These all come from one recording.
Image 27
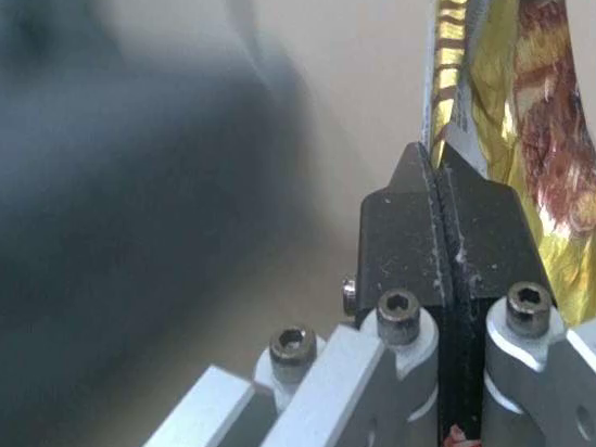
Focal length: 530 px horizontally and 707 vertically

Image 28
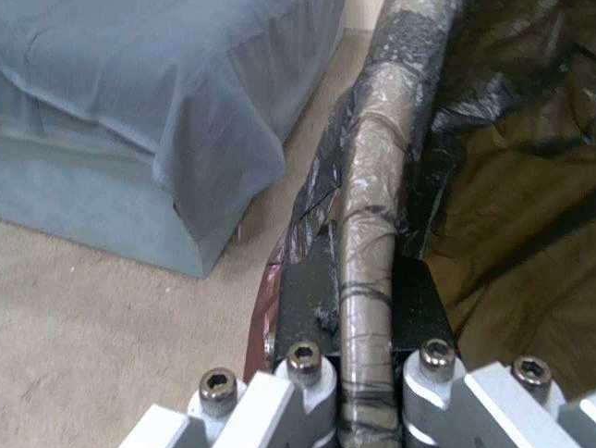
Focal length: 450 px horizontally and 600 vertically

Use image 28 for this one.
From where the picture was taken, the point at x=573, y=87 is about 7.8 in away.
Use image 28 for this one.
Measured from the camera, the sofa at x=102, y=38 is 22.2 in away.
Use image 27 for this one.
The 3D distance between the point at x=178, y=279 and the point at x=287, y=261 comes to 6.6 in.
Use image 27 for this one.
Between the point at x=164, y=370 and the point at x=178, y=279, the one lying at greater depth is the point at x=178, y=279.
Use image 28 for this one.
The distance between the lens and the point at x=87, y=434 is 22.1 in.
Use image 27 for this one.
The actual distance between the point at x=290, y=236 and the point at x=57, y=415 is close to 14.5 in.
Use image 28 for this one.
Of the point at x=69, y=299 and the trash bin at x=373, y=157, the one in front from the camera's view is the trash bin at x=373, y=157.
